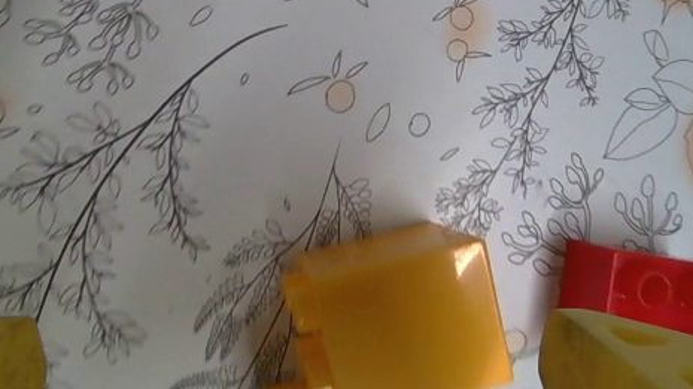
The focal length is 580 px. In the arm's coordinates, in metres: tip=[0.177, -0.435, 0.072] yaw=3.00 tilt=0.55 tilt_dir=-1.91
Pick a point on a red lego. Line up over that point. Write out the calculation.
Red lego: at (665, 291)
Spot straight below the gripper: (264, 280)
Error right in the image ≈ 0.095 m
Error up in the image ≈ -0.002 m
Image right, in the arm's axes = (cos(yaw), sin(yaw)) = (cos(3.00), sin(3.00)) = (-0.990, 0.141)
Image up, in the arm's axes = (-sin(yaw), cos(yaw)) = (-0.141, -0.990)
Move = error right × image right + error up × image up = 0.095 × (-0.990, 0.141) + (-0.002) × (-0.141, -0.990) = (-0.094, 0.015) m
New position = tip + move = (0.177, -0.435) + (-0.094, 0.015) = (0.083, -0.420) m
Distance to move = √((-0.094)² + 0.015²) = 0.095 m
Lined up before moving (within 0.02 m)? 0.095 ≥ 0.02, so no
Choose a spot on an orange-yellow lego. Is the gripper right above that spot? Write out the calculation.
Orange-yellow lego: at (397, 316)
Spot straight below the gripper: (264, 280)
Error right in the image ≈ 0.026 m
Error up in the image ≈ -0.003 m
Image right, in the arm's axes = (cos(yaw), sin(yaw)) = (cos(3.00), sin(3.00)) = (-0.990, 0.141)
Image up, in the arm's axes = (-sin(yaw), cos(yaw)) = (-0.141, -0.990)
Move = error right × image right + error up × image up = 0.026 × (-0.990, 0.141) + (-0.003) × (-0.141, -0.990) = (-0.025, 0.007) m
New position = tip + move = (0.177, -0.435) + (-0.025, 0.007) = (0.152, -0.428) m
Distance to move = √((-0.025)² + 0.007²) = 0.026 m
Lined up (within 0.02 m)? 0.026 ≥ 0.02, so no
